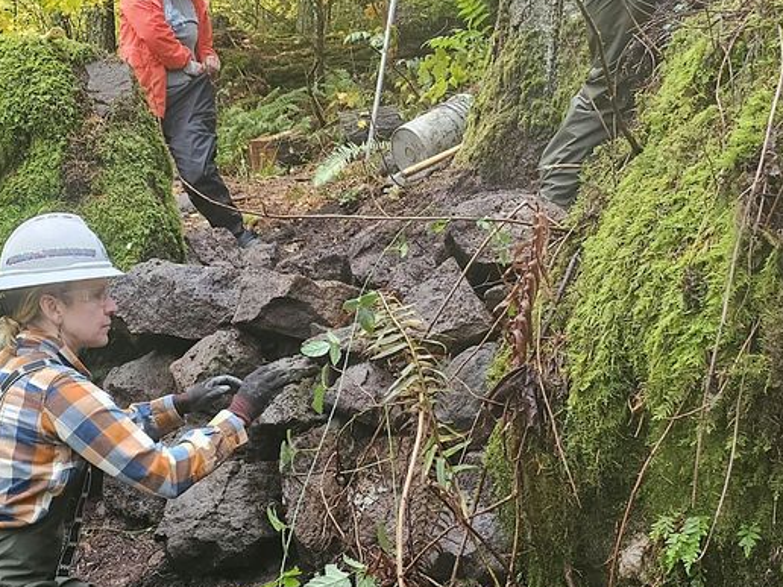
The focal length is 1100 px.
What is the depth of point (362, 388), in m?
4.16
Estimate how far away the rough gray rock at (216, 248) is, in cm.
705.9
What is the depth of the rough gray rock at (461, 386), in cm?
407.4
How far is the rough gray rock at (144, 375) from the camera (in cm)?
527.0
